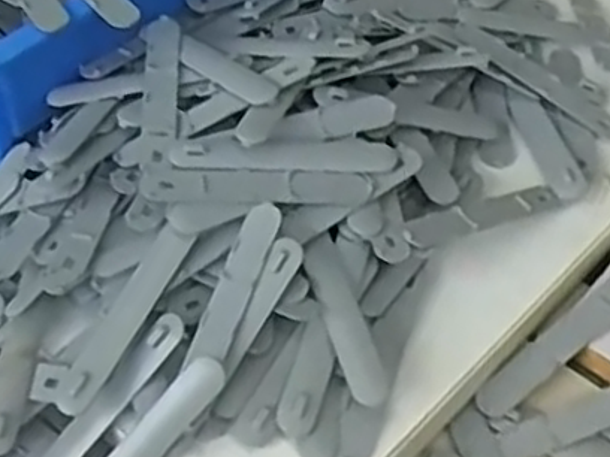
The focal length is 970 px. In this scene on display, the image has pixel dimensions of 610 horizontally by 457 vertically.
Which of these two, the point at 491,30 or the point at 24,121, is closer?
the point at 24,121

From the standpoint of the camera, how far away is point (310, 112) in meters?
0.426

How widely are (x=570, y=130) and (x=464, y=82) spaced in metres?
0.055

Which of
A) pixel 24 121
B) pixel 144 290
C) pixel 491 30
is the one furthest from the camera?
pixel 491 30

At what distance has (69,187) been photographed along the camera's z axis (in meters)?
0.403

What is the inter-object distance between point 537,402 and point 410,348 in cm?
5.9

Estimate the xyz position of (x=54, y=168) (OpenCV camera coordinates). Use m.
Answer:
(-0.106, -0.025, 0.402)

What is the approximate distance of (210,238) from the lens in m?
0.398

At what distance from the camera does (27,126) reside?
441 millimetres

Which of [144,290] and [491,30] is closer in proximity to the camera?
[144,290]

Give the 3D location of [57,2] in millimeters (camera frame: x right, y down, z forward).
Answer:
(-109, -100, 413)

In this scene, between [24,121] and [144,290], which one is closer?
[144,290]

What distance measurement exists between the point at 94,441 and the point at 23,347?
0.163 ft

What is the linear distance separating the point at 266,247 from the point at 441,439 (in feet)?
0.360

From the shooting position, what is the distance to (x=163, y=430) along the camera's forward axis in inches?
14.60

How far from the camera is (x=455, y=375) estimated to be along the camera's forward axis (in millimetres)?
405

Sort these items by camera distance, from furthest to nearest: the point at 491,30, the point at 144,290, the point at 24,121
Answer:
the point at 491,30, the point at 24,121, the point at 144,290

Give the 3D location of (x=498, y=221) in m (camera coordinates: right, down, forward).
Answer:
(0.084, -0.004, 0.440)

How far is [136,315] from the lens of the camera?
1.267 ft

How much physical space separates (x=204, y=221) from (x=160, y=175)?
26mm

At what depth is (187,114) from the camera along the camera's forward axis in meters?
0.422

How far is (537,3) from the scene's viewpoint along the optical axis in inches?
21.14

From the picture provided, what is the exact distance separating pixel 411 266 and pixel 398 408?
0.064 meters
